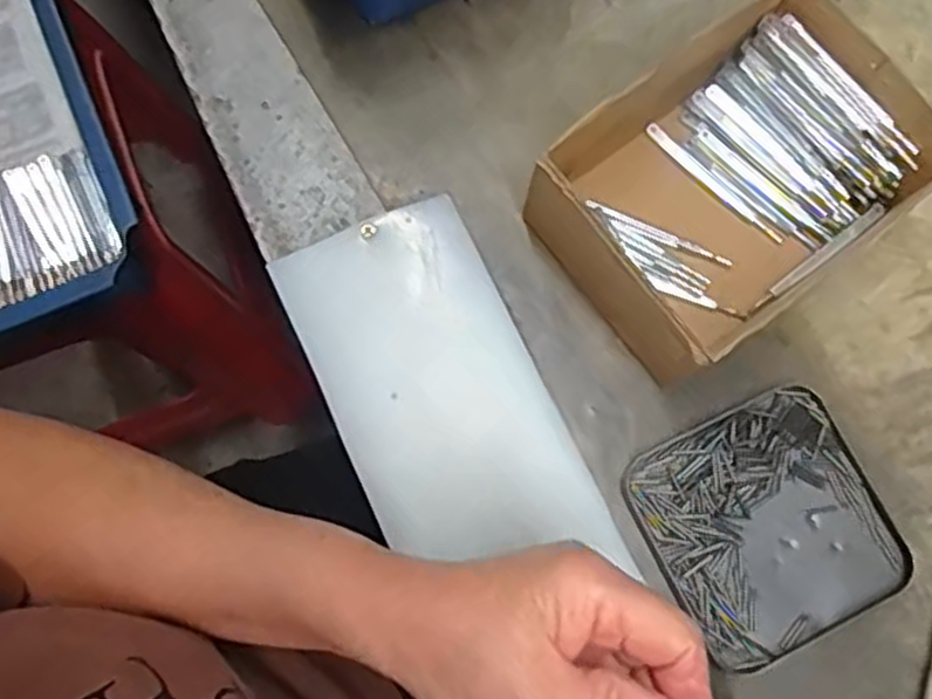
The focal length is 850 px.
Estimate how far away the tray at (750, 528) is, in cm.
38.3
